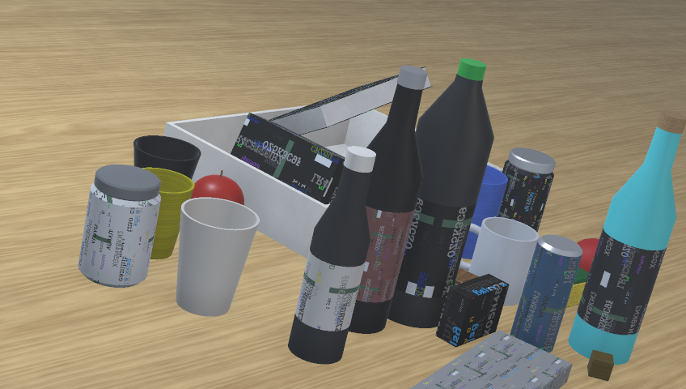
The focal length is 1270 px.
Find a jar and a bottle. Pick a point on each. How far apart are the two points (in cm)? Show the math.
Jar: at (120, 225), depth: about 137.2 cm
Bottle: at (334, 267), depth: about 130.4 cm
Difference across the image: about 23.6 cm
Depth difference = 137.2 - 130.4 = 6.8 cm
Total distance = sqrt(difference across the image^2 + depth difference^2) = sqrt(23.6^2 + 6.8^2) = 24.6 cm
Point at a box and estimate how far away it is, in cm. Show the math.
Position in the image: (472, 309)
Edge pixels: (462, 344), (481, 277)
Span in the image = sqrt((481 - 462)^2 + (344 - 277)^2) = 70 px
True span: about 8.3 cm
Distance = focal length * true span / span in the image = 1270 * 8.3 / 70 = 150.6 cm
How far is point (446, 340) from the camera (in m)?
1.458
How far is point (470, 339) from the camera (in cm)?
146.9
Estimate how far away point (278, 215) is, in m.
1.615
